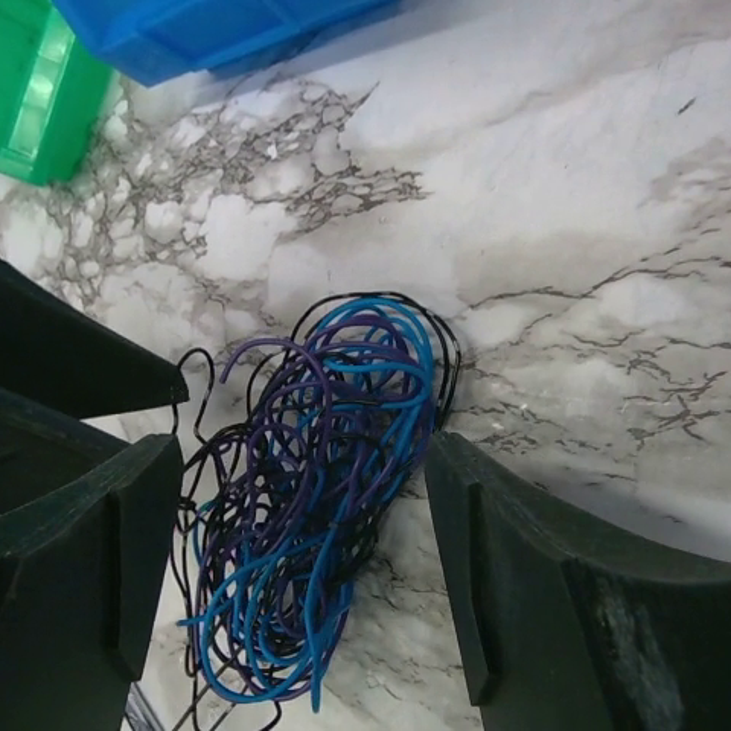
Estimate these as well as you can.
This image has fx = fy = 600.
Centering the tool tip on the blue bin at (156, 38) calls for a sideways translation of 6.7 cm left.
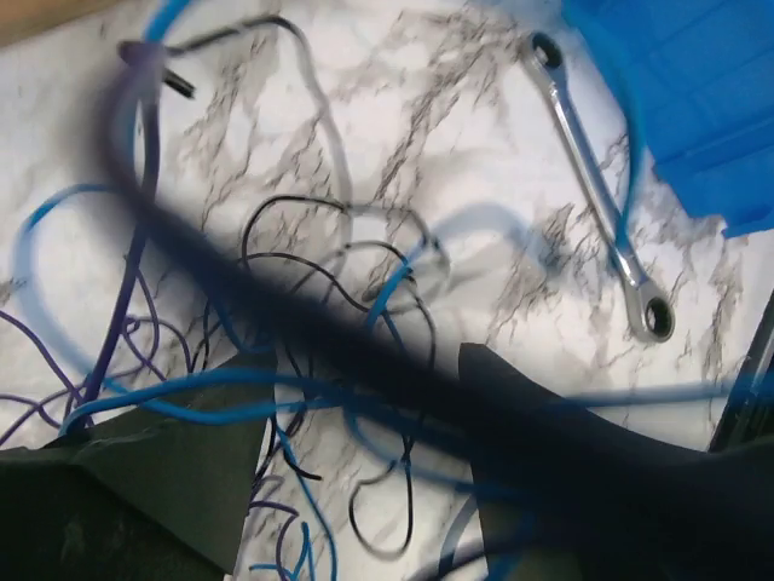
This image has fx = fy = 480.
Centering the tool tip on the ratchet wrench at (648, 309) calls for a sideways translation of 18.6 cm right.
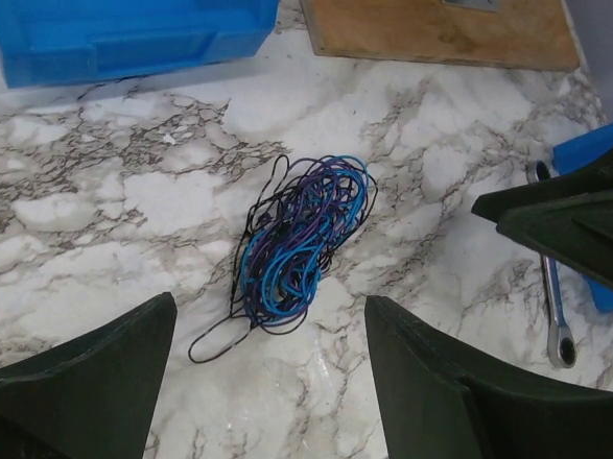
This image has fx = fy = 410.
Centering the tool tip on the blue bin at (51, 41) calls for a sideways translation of 10.6 cm left.
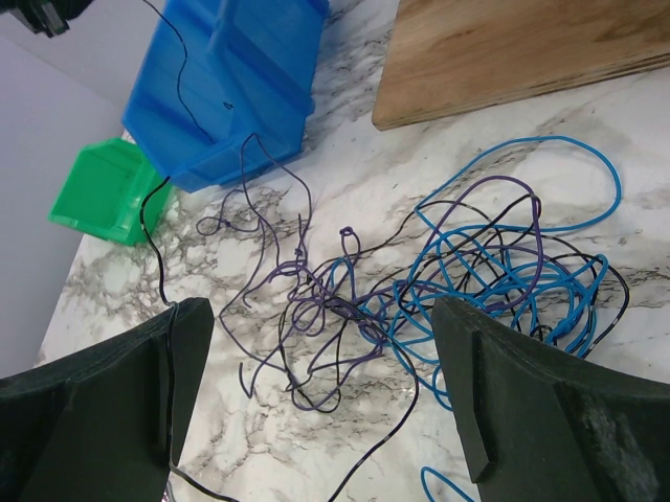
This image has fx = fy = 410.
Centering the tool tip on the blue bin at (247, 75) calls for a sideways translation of 6.5 cm left.
